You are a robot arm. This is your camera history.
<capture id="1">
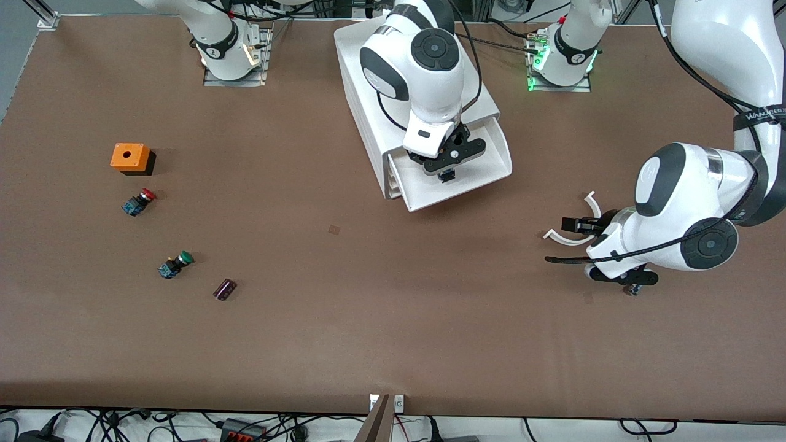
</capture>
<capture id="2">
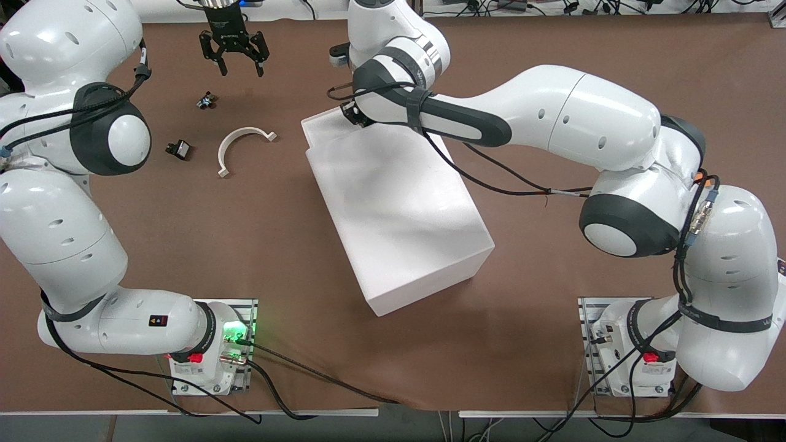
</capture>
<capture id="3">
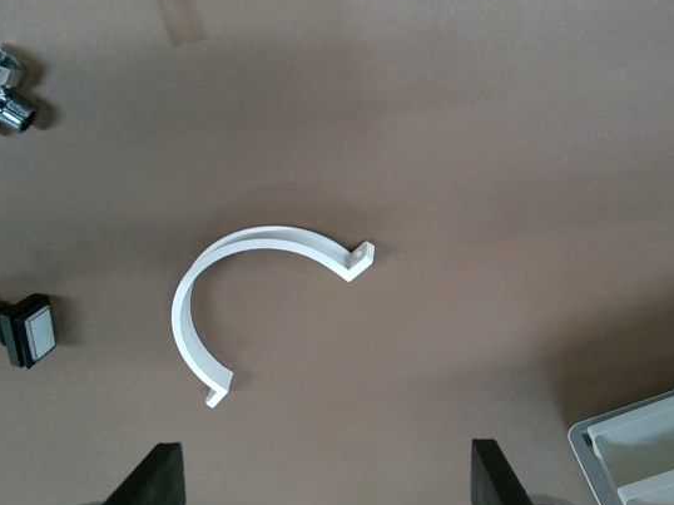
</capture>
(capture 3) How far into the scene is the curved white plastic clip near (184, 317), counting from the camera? 39 centimetres
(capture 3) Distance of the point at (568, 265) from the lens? 37 centimetres
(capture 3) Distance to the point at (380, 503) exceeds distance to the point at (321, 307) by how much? 11 centimetres
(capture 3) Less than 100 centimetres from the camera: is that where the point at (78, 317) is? yes
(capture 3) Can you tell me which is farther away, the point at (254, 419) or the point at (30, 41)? the point at (254, 419)
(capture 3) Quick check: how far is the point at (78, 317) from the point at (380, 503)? 34 centimetres
